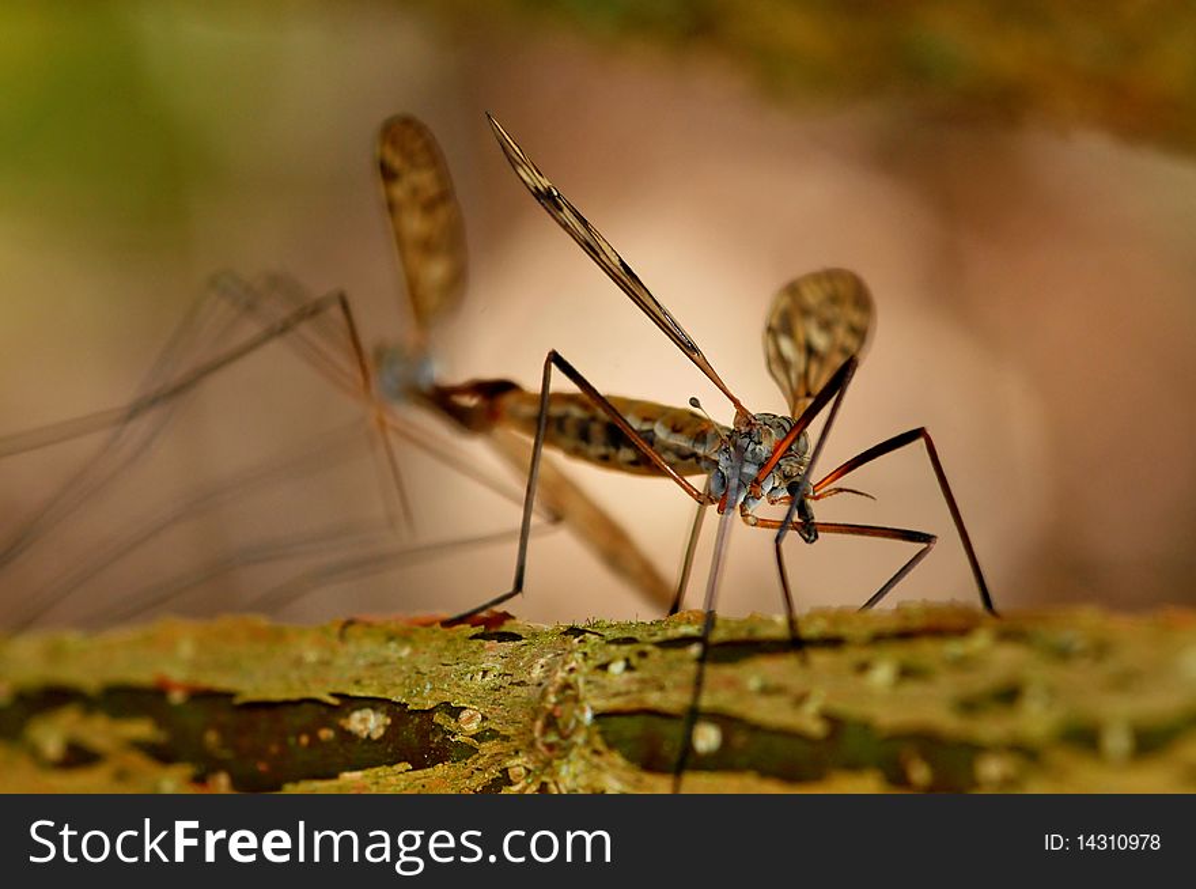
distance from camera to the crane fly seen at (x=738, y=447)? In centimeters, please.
7.9
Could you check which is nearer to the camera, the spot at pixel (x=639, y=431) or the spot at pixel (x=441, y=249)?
spot at pixel (x=639, y=431)
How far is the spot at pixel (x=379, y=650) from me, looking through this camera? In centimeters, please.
6.5
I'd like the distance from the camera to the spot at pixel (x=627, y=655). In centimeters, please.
6.0
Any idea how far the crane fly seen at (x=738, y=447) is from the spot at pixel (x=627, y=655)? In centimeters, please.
2.1
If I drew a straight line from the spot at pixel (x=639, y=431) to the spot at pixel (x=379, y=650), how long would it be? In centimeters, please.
2.2
